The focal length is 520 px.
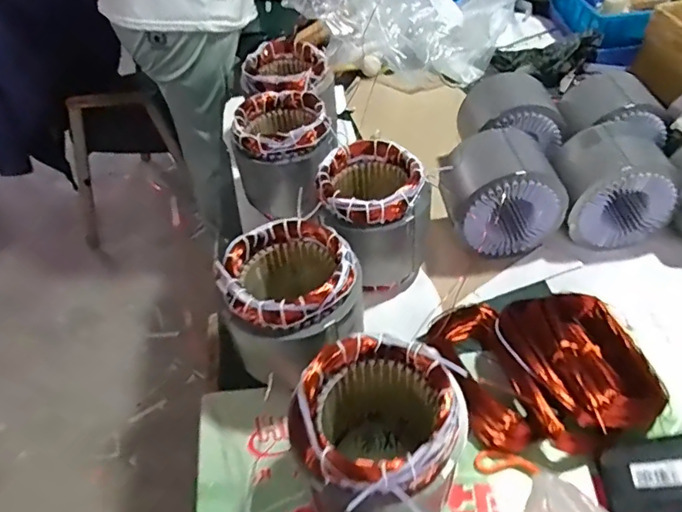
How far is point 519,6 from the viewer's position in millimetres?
1339

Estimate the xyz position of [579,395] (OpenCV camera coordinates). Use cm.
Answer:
(26.9, 15.7, 56.6)

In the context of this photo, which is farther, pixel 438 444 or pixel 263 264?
pixel 263 264

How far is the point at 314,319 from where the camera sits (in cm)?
54.4

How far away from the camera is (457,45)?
112.5 cm

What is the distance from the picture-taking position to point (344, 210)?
651 millimetres

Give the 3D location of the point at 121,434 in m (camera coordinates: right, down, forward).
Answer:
(-0.635, 0.519, 1.558)

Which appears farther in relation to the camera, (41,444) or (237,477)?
(41,444)

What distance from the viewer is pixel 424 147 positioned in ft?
3.469

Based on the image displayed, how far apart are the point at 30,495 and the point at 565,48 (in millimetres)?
1828

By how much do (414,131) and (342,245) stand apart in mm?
584

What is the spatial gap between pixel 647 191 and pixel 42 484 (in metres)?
1.715

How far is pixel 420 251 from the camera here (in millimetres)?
717

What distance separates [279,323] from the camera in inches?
21.25

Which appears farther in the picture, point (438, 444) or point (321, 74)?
point (321, 74)

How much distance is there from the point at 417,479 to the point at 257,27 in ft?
4.071

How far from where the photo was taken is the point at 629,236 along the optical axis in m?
0.742

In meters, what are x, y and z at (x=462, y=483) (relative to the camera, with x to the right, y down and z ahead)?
(0.131, 0.244, 0.546)

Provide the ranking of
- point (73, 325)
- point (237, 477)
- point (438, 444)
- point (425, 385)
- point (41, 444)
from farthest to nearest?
point (73, 325) → point (41, 444) → point (237, 477) → point (425, 385) → point (438, 444)

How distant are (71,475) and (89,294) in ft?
2.229

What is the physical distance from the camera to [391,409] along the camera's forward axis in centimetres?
58.9

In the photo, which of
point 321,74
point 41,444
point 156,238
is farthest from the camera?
point 156,238

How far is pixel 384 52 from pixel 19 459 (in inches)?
61.36
